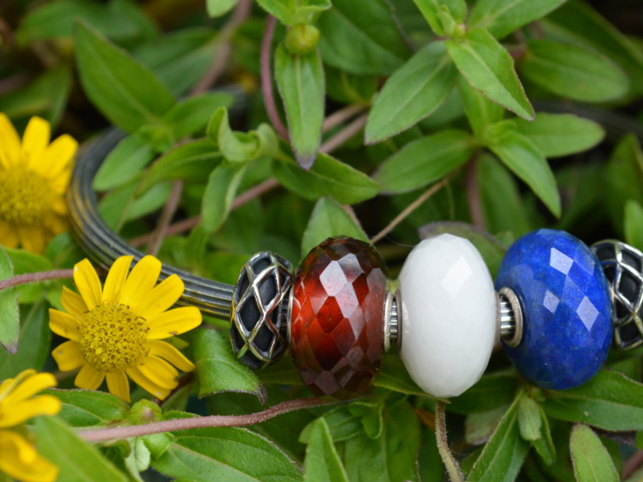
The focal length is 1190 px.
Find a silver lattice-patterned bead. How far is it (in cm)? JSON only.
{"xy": [262, 309], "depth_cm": 10.3}
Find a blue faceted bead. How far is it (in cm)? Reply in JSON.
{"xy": [557, 307], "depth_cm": 10.3}
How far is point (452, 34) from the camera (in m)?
0.12
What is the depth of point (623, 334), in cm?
11.0
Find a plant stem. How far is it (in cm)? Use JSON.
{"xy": [203, 420], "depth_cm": 10.3}
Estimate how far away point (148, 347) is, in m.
0.11
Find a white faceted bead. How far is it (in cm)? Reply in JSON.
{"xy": [446, 316], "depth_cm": 10.1}
